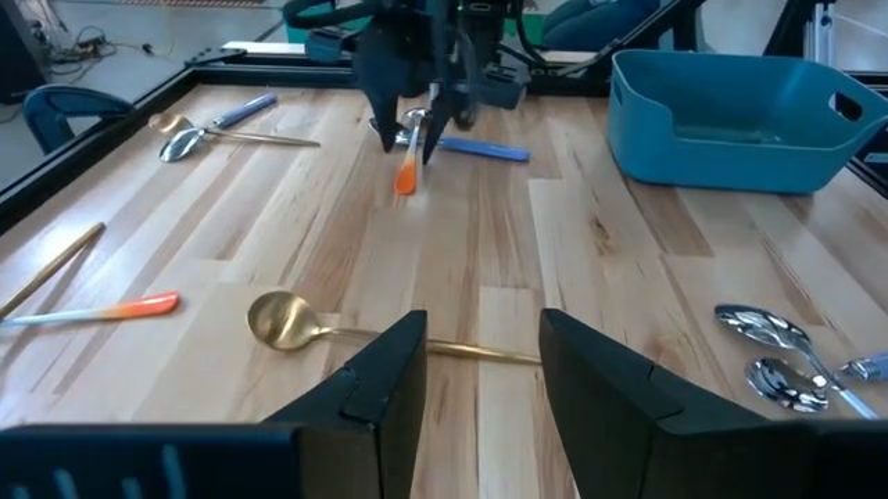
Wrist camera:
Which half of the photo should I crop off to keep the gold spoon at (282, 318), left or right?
Right
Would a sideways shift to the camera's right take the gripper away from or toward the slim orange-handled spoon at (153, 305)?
Away from
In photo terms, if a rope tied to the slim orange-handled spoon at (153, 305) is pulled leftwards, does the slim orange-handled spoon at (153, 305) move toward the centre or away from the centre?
Away from the centre
